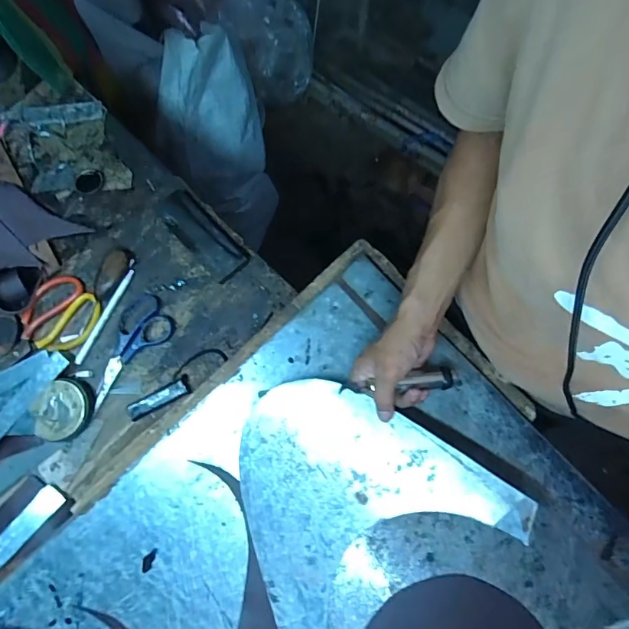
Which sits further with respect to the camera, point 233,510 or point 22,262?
point 22,262

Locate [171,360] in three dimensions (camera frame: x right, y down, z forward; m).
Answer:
(-0.191, 0.062, 0.574)

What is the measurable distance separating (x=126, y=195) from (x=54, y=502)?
0.429 meters

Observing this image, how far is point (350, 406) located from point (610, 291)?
29.8cm

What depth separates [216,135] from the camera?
3.571 feet

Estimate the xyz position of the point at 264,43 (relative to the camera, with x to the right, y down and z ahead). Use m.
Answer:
(-0.163, -0.882, 1.395)

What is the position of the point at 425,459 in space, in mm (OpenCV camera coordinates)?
(124, 163, 481)

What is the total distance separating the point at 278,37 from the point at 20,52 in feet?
3.242

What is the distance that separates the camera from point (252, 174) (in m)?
1.219

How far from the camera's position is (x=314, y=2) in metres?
1.406

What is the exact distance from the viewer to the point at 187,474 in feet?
1.717

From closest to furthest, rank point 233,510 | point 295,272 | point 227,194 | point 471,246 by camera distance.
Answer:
point 471,246 < point 233,510 < point 227,194 < point 295,272

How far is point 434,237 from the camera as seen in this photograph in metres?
0.464

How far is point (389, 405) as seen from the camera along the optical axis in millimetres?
482

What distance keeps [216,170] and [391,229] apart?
0.659m

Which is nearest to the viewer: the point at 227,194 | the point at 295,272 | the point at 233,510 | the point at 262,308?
the point at 233,510

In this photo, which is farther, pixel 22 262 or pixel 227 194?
pixel 227 194

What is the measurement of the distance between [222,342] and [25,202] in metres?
0.367

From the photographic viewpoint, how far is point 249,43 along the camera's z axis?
1370mm

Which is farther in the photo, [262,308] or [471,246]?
[262,308]

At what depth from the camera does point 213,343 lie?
58.0cm

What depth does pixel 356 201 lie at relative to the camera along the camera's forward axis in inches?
61.20

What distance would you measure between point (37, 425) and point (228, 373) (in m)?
0.245
